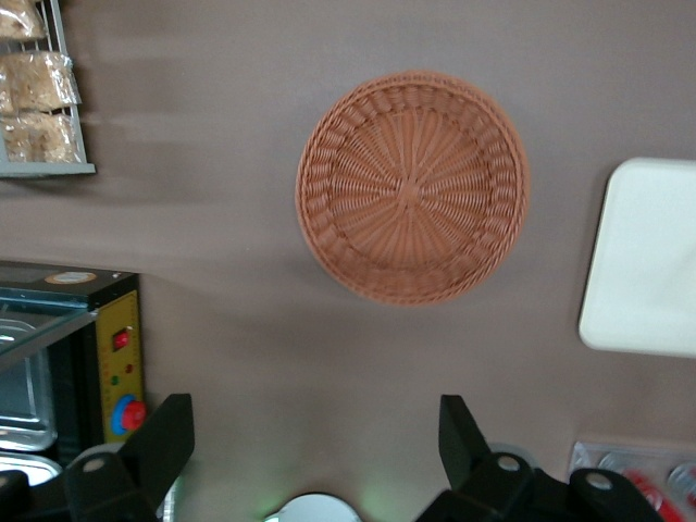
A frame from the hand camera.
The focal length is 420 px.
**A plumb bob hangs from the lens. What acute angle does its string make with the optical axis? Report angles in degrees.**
13

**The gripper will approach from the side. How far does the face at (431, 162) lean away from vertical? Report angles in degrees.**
86

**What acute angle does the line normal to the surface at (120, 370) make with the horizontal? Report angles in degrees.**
2

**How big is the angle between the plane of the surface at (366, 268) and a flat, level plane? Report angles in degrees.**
45

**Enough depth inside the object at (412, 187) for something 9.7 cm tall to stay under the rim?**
No

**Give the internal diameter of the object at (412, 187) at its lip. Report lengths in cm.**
27.5

